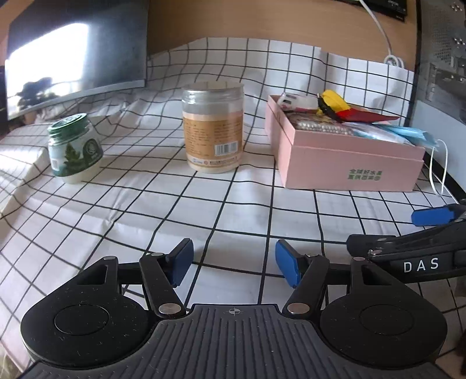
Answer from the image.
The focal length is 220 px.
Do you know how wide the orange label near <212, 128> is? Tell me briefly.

The orange label near <212, 128> has a width of 0.070 m.

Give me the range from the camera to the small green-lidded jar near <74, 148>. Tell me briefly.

The distance between the lens and the small green-lidded jar near <74, 148> is 0.222 m.

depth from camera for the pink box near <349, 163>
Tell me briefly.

The camera sees the pink box near <349, 163> at a depth of 0.225 m.

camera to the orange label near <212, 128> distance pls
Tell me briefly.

Measured from the camera, the orange label near <212, 128> is 0.237 m away.

